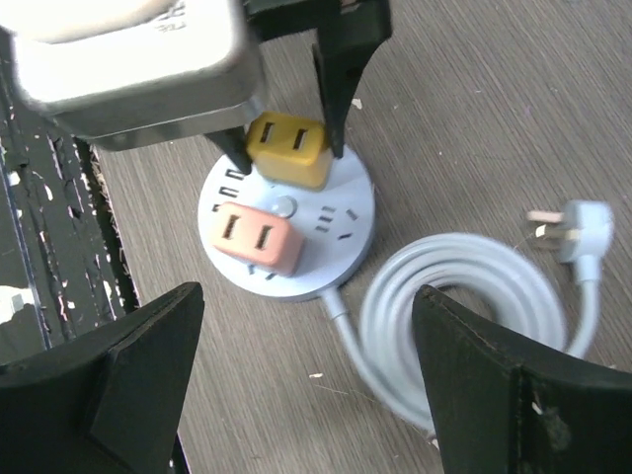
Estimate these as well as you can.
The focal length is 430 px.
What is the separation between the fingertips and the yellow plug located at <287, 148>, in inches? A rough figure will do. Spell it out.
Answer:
four inches
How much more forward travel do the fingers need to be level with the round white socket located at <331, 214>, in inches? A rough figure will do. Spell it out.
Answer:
four inches
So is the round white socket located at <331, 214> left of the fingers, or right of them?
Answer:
right
